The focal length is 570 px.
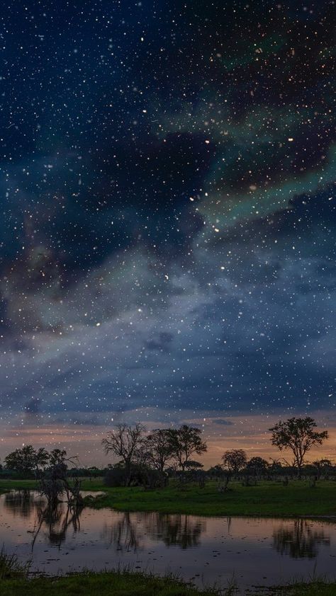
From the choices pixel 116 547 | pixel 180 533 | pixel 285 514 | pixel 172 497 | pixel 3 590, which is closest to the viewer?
pixel 3 590

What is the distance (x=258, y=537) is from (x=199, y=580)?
49.8 feet

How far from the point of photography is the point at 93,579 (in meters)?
22.4

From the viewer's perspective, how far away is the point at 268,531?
41.0 m

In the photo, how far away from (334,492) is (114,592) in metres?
53.9

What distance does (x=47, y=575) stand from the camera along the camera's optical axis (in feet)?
80.9

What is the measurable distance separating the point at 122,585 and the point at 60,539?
1978cm

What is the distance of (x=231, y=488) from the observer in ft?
254

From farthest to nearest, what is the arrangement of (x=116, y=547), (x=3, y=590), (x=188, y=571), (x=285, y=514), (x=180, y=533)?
(x=285, y=514) > (x=180, y=533) > (x=116, y=547) > (x=188, y=571) > (x=3, y=590)

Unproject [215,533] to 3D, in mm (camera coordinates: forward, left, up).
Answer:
(40531, -3364, -16819)

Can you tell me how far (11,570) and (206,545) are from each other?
14.0m

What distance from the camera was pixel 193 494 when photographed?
74062 millimetres

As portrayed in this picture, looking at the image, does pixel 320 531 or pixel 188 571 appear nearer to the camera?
pixel 188 571

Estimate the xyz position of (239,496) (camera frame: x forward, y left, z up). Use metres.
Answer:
(67.62, -8.48, -23.67)

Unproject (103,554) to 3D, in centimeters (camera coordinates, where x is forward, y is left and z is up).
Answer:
(3181, 363, -1439)

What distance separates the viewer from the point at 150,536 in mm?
39656

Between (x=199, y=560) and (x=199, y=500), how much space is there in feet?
127

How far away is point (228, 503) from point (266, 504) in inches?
174

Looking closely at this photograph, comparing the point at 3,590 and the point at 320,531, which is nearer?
the point at 3,590

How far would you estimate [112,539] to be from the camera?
3862cm

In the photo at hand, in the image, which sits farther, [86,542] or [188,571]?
[86,542]

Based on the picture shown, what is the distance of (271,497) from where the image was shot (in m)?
65.3

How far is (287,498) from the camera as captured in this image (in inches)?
2486
